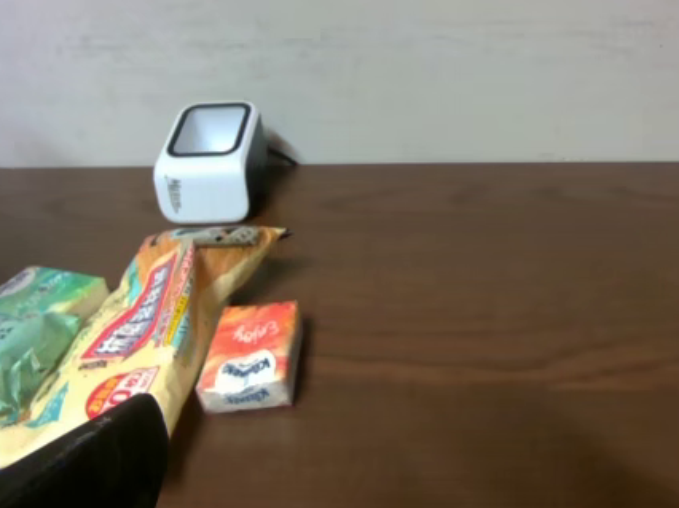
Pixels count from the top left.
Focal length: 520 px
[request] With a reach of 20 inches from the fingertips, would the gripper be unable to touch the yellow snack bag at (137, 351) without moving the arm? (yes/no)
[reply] no
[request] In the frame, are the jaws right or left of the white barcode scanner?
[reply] right
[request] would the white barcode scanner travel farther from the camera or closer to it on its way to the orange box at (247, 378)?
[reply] closer
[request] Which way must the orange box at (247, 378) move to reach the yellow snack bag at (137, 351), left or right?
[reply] left
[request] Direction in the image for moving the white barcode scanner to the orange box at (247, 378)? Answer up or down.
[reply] down
